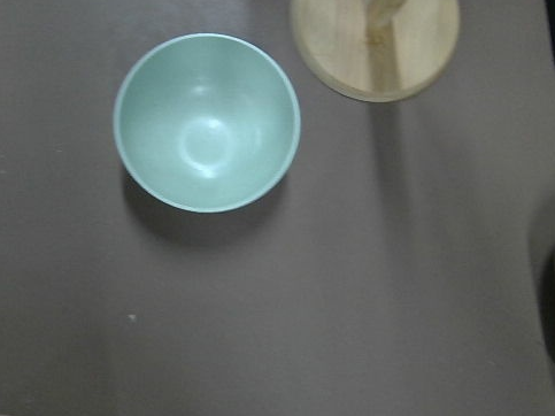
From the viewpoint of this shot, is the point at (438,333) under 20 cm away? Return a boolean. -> false
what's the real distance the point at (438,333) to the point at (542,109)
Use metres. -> 0.220 m
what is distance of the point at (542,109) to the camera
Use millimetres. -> 480 mm
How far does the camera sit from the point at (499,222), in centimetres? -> 46.3 cm
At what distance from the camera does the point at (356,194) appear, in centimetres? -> 45.0 cm
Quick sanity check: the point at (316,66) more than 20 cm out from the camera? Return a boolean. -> true
